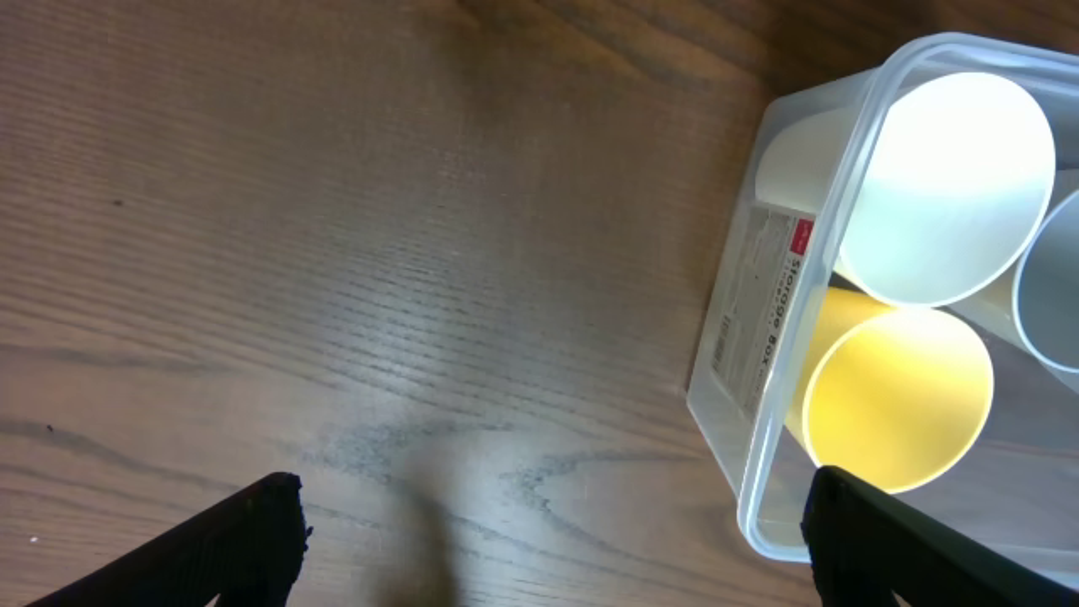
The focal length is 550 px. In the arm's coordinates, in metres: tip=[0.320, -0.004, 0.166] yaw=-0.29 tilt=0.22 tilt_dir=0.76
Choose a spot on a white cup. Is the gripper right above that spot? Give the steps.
White cup: at (953, 196)
Where the gripper would land: (502, 276)
Error right in the image ≈ 0.154 m
Error up in the image ≈ 0.046 m
Image right, in the arm's axes = (cos(yaw), sin(yaw)) = (cos(-0.29), sin(-0.29)) = (0.958, -0.286)
Image up, in the arm's axes = (-sin(yaw), cos(yaw)) = (0.286, 0.958)
Move = error right × image right + error up × image up = 0.154 × (0.958, -0.286) + 0.046 × (0.286, 0.958) = (0.161, 0.000) m
New position = tip + move = (0.320, -0.004) + (0.161, 0.000) = (0.481, -0.004) m
Length of the move = √(0.161² + 0.000²) = 0.161 m
Lined up (within 0.02 m)? 0.161 ≥ 0.02, so no
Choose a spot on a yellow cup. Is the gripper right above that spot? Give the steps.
Yellow cup: at (894, 397)
Where the gripper would land: (502, 276)
Error right in the image ≈ 0.164 m
Error up in the image ≈ -0.041 m
Image right, in the arm's axes = (cos(yaw), sin(yaw)) = (cos(-0.29), sin(-0.29)) = (0.958, -0.286)
Image up, in the arm's axes = (-sin(yaw), cos(yaw)) = (0.286, 0.958)
Move = error right × image right + error up × image up = 0.164 × (0.958, -0.286) + (-0.041) × (0.286, 0.958) = (0.145, -0.086) m
New position = tip + move = (0.320, -0.004) + (0.145, -0.086) = (0.465, -0.090) m
Length of the move = √(0.145² + (-0.086)²) = 0.169 m
Lined up (within 0.02 m)? 0.169 ≥ 0.02, so no
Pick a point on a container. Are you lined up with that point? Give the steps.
Container: at (1002, 498)
Where the gripper would land: (502, 276)
Error right in the image ≈ 0.307 m
Error up in the image ≈ -0.143 m
Image right, in the arm's axes = (cos(yaw), sin(yaw)) = (cos(-0.29), sin(-0.29)) = (0.958, -0.286)
Image up, in the arm's axes = (-sin(yaw), cos(yaw)) = (0.286, 0.958)
Move = error right × image right + error up × image up = 0.307 × (0.958, -0.286) + (-0.143) × (0.286, 0.958) = (0.253, -0.225) m
New position = tip + move = (0.320, -0.004) + (0.253, -0.225) = (0.573, -0.229) m
Length of the move = √(0.253² + (-0.225)²) = 0.339 m
Lined up (within 0.02 m)? 0.339 ≥ 0.02, so no
